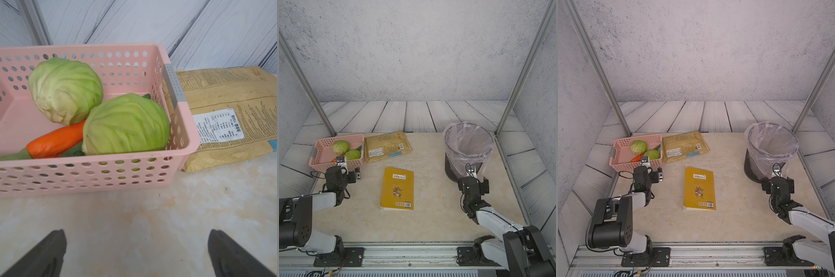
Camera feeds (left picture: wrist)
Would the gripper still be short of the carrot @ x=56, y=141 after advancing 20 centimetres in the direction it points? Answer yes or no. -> No
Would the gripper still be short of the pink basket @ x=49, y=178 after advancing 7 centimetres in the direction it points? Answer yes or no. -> No
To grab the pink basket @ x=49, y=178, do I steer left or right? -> left
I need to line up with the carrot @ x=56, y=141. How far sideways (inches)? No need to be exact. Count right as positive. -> -4
